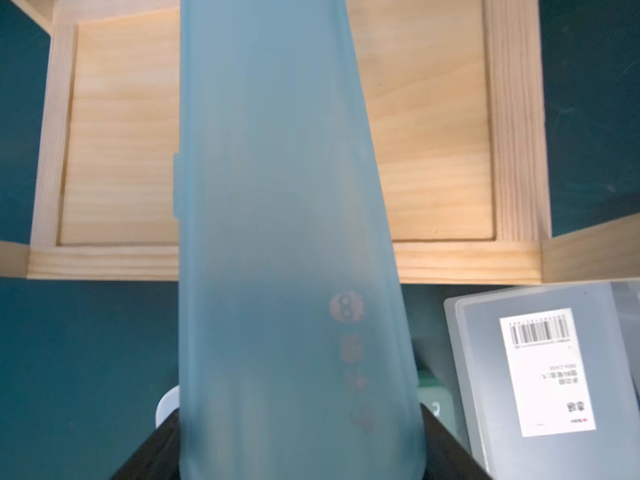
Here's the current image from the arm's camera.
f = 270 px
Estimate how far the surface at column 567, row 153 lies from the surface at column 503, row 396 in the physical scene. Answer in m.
0.134 m
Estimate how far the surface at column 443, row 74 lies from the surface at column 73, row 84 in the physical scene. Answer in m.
0.247 m
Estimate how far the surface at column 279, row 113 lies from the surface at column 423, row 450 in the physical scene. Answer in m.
0.114 m
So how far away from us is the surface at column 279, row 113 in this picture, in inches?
4.1 in
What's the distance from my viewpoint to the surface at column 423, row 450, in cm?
7.3 cm
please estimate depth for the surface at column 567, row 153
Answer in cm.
16.6 cm
